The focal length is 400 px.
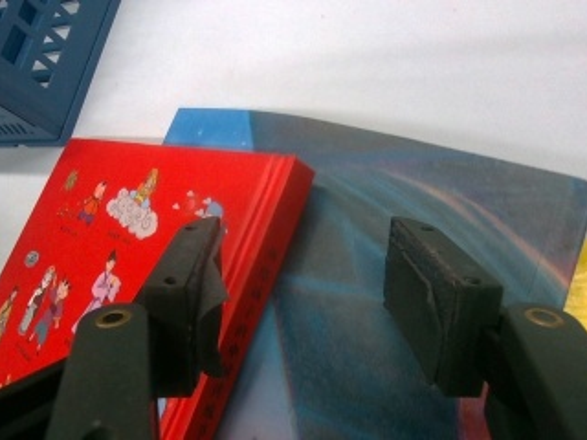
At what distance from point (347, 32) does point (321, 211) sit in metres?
0.113

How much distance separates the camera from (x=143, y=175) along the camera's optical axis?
0.164m

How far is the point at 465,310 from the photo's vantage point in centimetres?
7.0

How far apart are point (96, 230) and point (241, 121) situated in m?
0.079

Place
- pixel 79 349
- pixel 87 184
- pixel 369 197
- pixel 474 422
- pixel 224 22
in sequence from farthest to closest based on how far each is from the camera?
pixel 224 22, pixel 87 184, pixel 369 197, pixel 474 422, pixel 79 349

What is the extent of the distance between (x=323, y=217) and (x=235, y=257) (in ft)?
0.108

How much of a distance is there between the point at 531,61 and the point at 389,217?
9.8 centimetres

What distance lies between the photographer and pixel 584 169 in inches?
5.74

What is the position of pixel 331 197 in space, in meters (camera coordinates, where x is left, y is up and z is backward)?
(-0.012, 0.008, -0.134)

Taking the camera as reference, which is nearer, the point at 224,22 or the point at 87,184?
the point at 87,184

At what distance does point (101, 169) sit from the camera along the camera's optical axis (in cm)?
18.8

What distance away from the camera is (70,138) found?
9.61 inches

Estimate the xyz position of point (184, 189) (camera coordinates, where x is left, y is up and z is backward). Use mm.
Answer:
(40, 11, -144)

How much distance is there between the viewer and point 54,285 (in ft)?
0.568

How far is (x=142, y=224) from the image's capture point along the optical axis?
0.495ft

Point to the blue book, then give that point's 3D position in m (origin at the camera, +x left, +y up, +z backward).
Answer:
[430, 200], at (-0.041, 0.006, -0.124)

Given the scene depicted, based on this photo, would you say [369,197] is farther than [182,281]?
Yes

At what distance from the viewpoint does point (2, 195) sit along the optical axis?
0.818 feet
